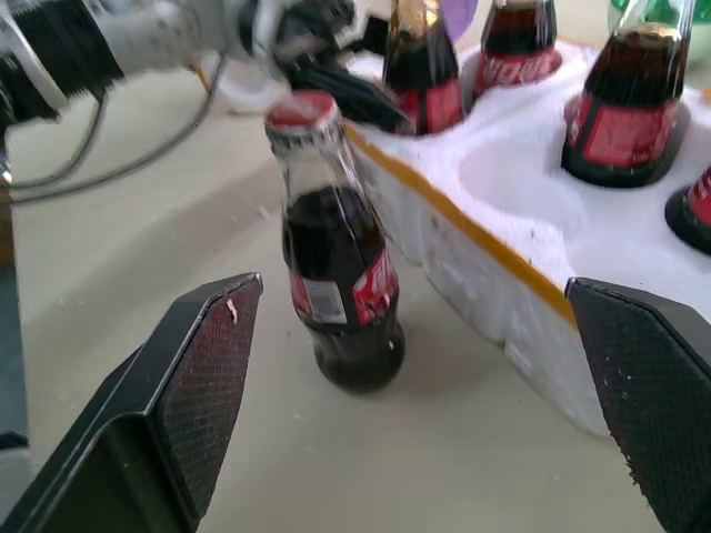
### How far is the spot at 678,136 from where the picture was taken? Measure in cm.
25.0

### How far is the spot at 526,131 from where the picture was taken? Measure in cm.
26.4

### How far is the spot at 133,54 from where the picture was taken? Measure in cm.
28.6

